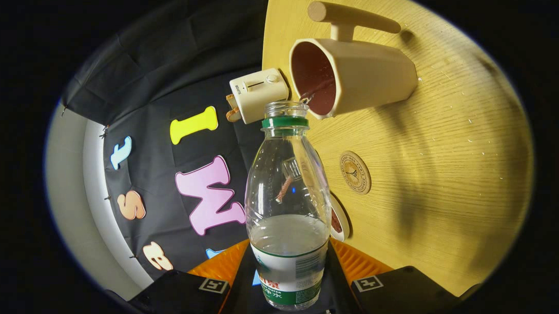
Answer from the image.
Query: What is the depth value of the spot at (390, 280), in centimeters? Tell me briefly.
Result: Close to 4.9cm.
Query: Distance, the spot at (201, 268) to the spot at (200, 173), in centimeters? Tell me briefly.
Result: Roughly 72.7cm.
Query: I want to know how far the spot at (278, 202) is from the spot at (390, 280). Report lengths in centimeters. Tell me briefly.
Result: About 8.5cm, straight-line.
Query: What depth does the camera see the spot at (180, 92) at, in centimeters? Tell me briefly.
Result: That's 85.4cm.
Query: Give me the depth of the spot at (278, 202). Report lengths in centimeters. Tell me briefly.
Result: Somewhere near 9.6cm.
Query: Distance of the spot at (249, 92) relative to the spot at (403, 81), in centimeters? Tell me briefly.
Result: About 40.0cm apart.
